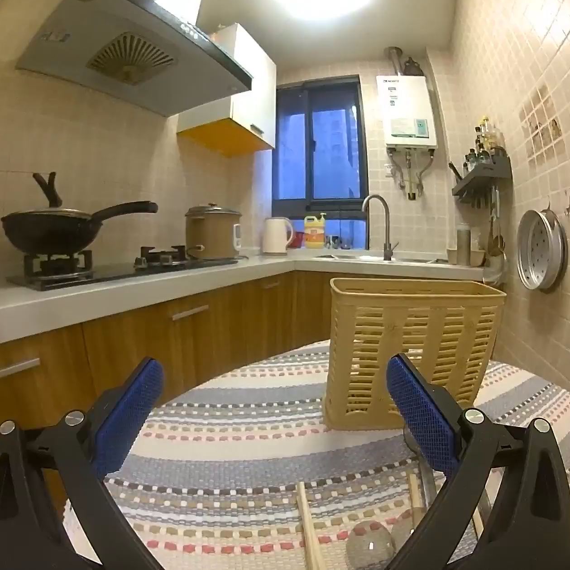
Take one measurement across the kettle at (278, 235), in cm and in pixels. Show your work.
Real size ~ 18.6 cm
Edges: (263, 235), (292, 236)
Apparent size = sqrt((292 - 263)**2 + (236 - 235)**2) = 29 px
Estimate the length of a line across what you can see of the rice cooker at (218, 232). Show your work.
Real size ~ 25.3 cm
Edges: (185, 232), (239, 232)
Apparent size = 239 - 185 = 54 px
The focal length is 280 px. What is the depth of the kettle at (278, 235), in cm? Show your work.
Distance from the camera = focal length * real size / apparent size = 280 * 18.6 / 29 = 179.6 cm
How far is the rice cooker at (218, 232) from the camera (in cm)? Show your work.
Distance from the camera = focal length * real size / apparent size = 280 * 25.3 / 54 = 131.2 cm
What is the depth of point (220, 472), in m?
0.198
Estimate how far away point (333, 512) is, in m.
0.154
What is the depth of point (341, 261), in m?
1.249
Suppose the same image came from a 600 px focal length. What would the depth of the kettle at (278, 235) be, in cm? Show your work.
Distance from the camera = focal length * real size / apparent size = 600 * 18.6 / 29 = 384.8 cm
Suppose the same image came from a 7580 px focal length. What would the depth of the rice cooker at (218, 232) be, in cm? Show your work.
Distance from the camera = focal length * real size / apparent size = 7580 * 25.3 / 54 = 3551.4 cm
